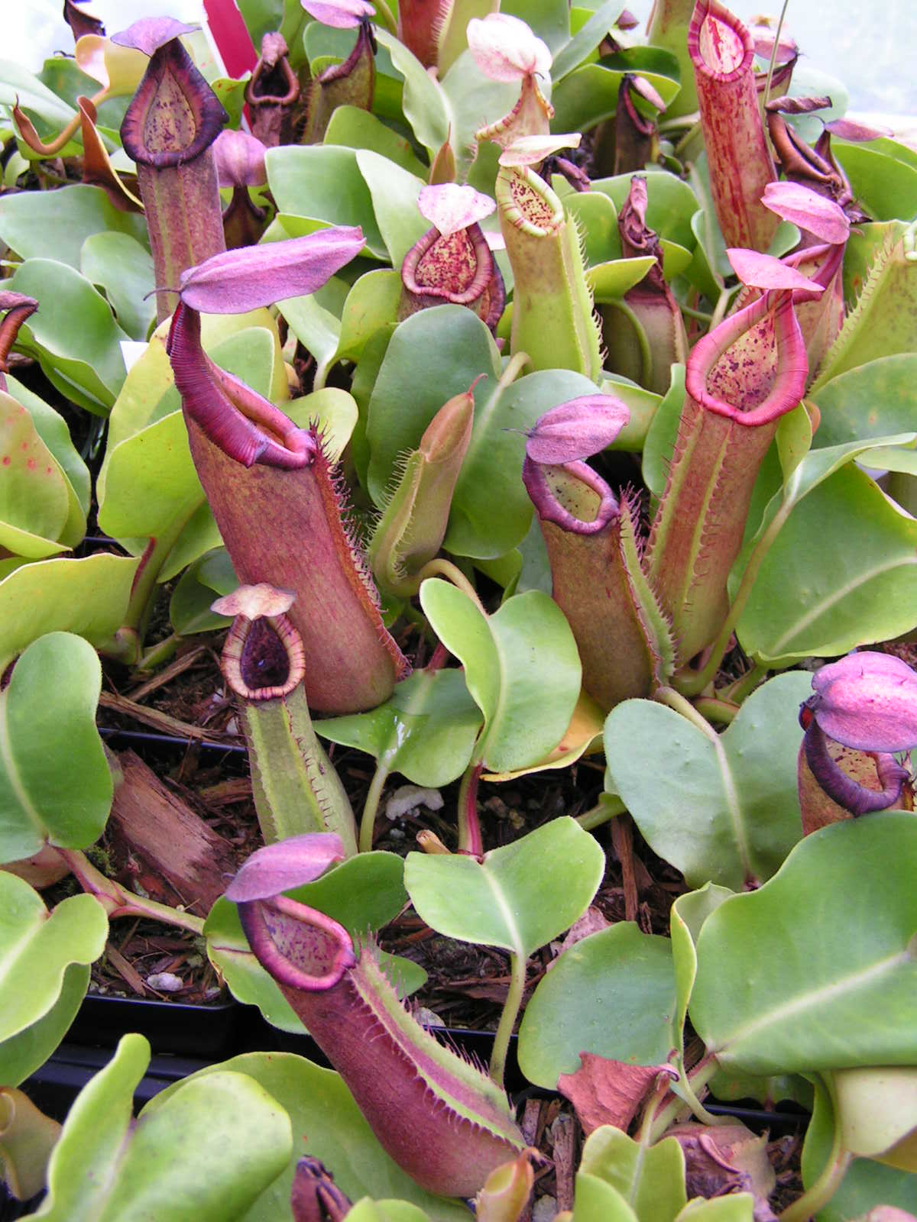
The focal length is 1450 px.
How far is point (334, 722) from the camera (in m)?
0.433
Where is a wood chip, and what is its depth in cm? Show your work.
Position in the image: (168, 841)
Opposite edges: (119, 757), (213, 903)
Span in the image = sqrt((213 - 119)^2 + (903 - 757)^2) = 174 px
Real span: about 5.4 cm
Depth = focal length * real span / span in the image = 1450 * 5.4 / 174 = 45.0 cm
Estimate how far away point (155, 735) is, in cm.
47.5
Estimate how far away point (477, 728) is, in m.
0.429
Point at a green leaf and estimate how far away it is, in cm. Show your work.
Position in the image: (169, 470)
Opposite edges: (130, 547), (250, 328)
Span in the image = sqrt((250 - 130)^2 + (547 - 328)^2) = 250 px
Real span: about 7.6 cm
Depth = focal length * real span / span in the image = 1450 * 7.6 / 250 = 44.1 cm
